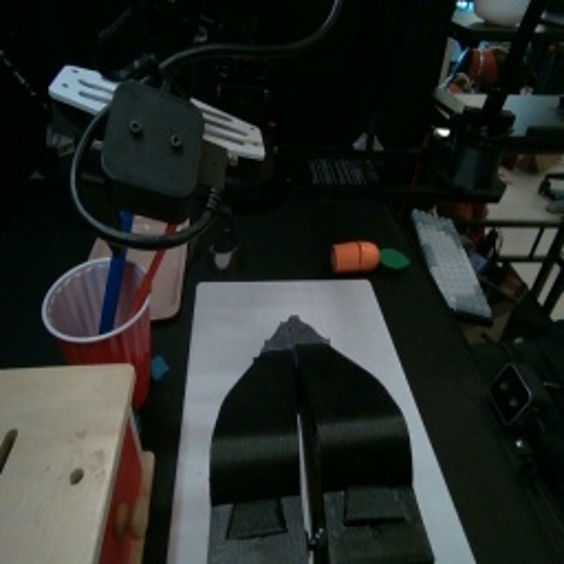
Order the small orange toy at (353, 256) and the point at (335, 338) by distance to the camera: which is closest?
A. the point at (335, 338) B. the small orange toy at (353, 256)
A.
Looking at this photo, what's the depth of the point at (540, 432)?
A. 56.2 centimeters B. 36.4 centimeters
B.
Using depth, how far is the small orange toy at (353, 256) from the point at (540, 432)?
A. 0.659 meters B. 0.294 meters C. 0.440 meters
B.
